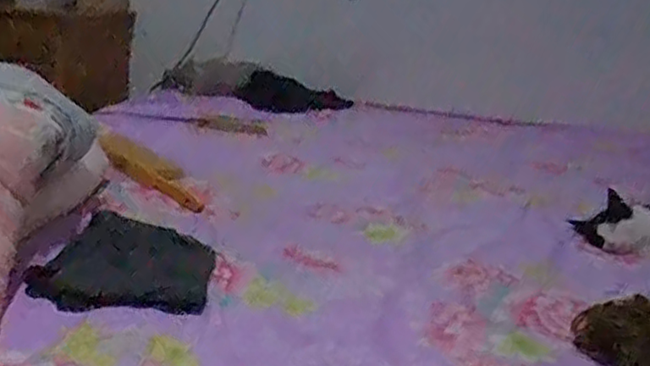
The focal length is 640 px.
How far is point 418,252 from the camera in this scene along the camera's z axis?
105.1 centimetres

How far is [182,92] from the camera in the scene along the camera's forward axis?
70.79 inches

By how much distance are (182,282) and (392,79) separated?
1.090 meters

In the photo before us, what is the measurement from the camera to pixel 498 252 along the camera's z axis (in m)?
1.061

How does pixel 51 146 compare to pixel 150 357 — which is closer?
pixel 150 357

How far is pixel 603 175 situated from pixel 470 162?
367 mm

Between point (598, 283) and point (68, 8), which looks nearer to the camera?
point (598, 283)

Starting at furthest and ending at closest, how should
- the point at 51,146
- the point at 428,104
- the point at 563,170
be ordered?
the point at 428,104 > the point at 563,170 > the point at 51,146

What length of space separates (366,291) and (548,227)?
423mm

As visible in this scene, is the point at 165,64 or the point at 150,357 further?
the point at 165,64

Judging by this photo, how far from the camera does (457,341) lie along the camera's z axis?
2.442ft

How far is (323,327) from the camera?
0.745 metres

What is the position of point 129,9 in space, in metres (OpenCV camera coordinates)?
(-0.585, -0.517, 1.918)

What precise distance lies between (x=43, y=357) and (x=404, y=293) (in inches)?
17.44

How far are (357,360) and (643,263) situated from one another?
22.25 inches

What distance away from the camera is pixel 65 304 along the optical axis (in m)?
0.701

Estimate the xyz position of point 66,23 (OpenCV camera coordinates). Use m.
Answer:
(-0.791, -0.488, 1.963)

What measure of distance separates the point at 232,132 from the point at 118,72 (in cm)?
74.7

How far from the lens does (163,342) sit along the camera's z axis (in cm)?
65.9

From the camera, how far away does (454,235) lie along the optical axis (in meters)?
1.069

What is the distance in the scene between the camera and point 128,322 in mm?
684

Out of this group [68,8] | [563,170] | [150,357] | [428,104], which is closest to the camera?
[150,357]

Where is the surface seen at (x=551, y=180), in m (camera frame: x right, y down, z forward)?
(0.565, -0.007, 1.603)
